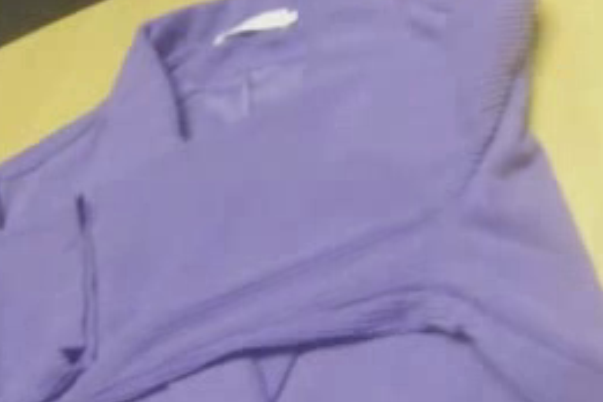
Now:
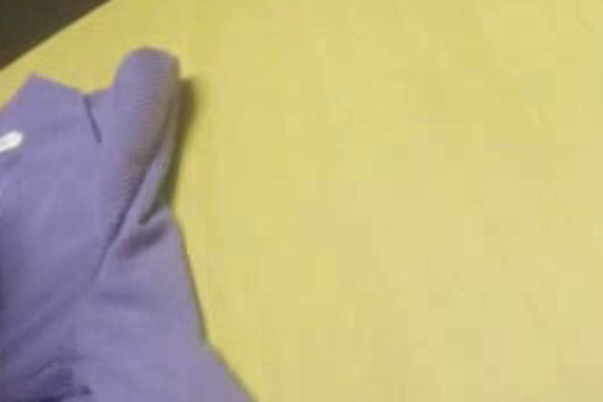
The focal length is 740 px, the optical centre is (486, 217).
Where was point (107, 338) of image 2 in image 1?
[485, 271]
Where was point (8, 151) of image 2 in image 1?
[273, 30]
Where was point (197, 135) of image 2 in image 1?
[551, 57]
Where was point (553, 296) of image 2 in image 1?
out of view
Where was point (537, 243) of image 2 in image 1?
out of view
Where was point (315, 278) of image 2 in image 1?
out of view
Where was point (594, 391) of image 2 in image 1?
out of view
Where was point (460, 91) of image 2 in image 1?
out of view
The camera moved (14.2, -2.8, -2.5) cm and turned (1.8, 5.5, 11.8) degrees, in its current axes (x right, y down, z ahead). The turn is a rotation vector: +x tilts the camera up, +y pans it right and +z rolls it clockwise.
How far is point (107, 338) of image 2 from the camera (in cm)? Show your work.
In image 1: (485, 271)
Lens distortion: too large to triangulate
Depth ≈ 28.4 cm
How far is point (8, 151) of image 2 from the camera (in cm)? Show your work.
In image 1: (273, 30)
Lens distortion: too large to triangulate
Depth ≈ 44.2 cm
